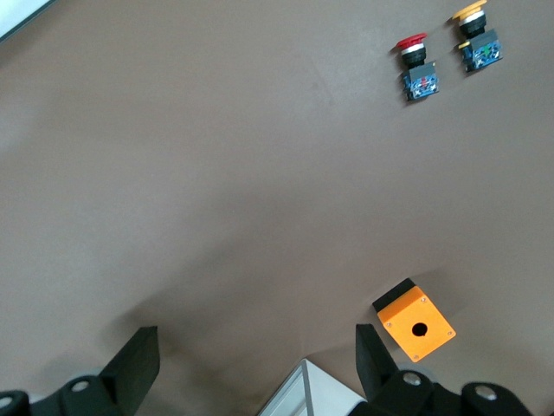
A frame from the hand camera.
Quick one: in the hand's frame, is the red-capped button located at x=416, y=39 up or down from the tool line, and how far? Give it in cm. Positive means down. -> -24.3
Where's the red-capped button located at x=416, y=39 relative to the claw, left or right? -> right
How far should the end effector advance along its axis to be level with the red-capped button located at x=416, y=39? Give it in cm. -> 28.5
